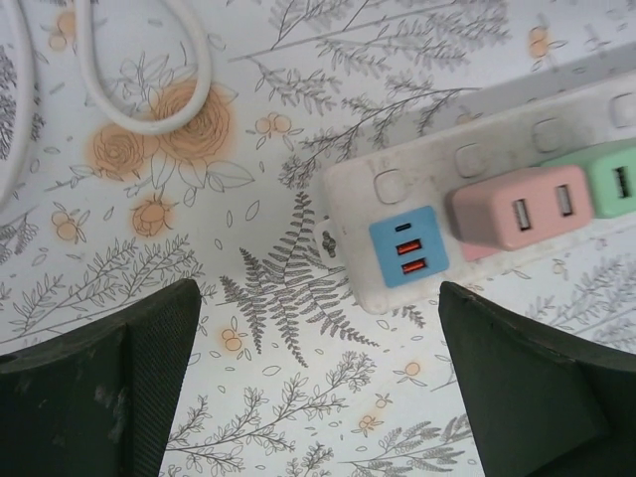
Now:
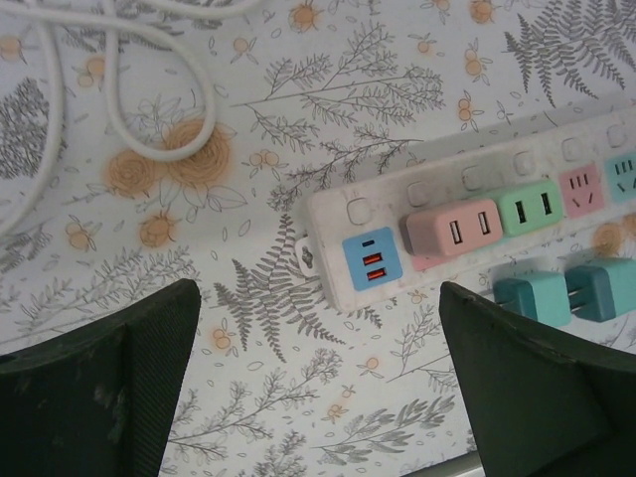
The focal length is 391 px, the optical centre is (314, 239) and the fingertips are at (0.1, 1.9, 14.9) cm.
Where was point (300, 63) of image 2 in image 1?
out of view
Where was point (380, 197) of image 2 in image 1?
[418, 167]
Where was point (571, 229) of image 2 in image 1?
out of view
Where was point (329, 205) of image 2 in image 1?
[351, 180]
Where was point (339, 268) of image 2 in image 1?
[365, 260]
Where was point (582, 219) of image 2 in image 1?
out of view
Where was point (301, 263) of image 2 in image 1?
[321, 251]
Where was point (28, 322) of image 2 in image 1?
[22, 322]
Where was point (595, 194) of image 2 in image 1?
out of view
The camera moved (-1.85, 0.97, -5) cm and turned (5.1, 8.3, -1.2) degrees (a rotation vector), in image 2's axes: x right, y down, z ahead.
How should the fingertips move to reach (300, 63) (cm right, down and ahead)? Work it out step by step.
Match in image 1: out of view, so can't triangulate
Depth by eye ≈ 26.6 cm
Right of the camera = (x - centre x) × depth / focal length = (300 - 314) × 26.6 / 391 = -1.0 cm
Down from the camera = (y - centre y) × depth / focal length = (63 - 239) × 26.6 / 391 = -12.0 cm
Offset = (right, down, depth) - fingertips = (-1.0, -12.0, 26.6) - (0.1, 1.9, 14.9) = (-1.1, -13.9, 11.7) cm
Between the fingers? no
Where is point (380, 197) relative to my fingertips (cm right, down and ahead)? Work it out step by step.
Match in image 1: (418, 167)
Lens distortion: small
Without the rotation = (418, 167) rotated by (-5.1, -8.3, 1.2) degrees = (359, 206)
Parallax in x = 359 - 380 = -21 px
Pixels from centre = 359 - 314 = 45 px
Depth = (focal length × move right - pixels from centre × move ahead) / parallax = (391 × (-1.85) - 45 × (-5)) / (-21) = (-723.35 - (-225)) / (-21) = -498.35 / (-21) = 23.7 cm
Right of the camera = (x - centre x) × depth / focal length = (380 - 314) × 23.7 / 391 = 4.0 cm
Down from the camera = (y - centre y) × depth / focal length = (197 - 239) × 23.7 / 391 = -2.5 cm
Offset = (right, down, depth) - fingertips = (4.0, -2.5, 23.7) - (0.1, 1.9, 14.9) = (3.9, -4.4, 8.8) cm
Between the fingers? no
